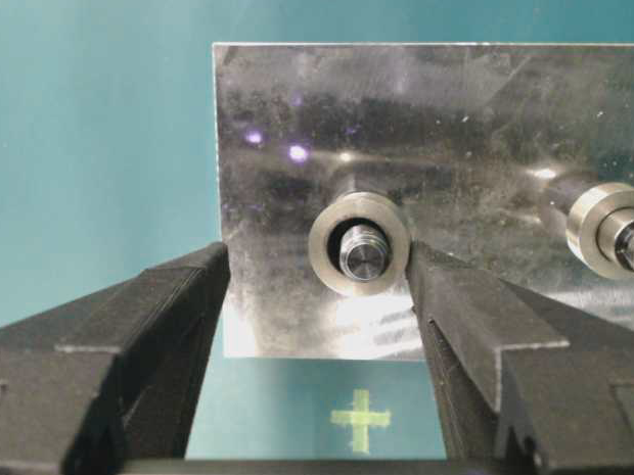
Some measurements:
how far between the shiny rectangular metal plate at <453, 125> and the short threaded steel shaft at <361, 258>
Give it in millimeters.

The segment joining the shiny rectangular metal plate at <453, 125> and the short threaded steel shaft at <361, 258> has a length of 58 mm.

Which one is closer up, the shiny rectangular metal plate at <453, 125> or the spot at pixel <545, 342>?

In the depth comparison of the shiny rectangular metal plate at <453, 125> and the spot at pixel <545, 342>, the closer one is the spot at pixel <545, 342>.

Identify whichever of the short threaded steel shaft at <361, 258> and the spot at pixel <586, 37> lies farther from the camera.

Checking the short threaded steel shaft at <361, 258> against the spot at pixel <586, 37>, the farther from the camera turns out to be the spot at pixel <586, 37>.

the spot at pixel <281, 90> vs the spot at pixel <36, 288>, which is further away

Looking at the spot at pixel <281, 90> and the spot at pixel <36, 288>, the one further back is the spot at pixel <36, 288>.

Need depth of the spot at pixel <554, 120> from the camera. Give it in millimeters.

Relative to the camera, the spot at pixel <554, 120> sits at a depth of 196 mm.

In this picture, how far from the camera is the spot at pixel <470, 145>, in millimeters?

The camera depth at the spot at pixel <470, 145> is 199 mm.

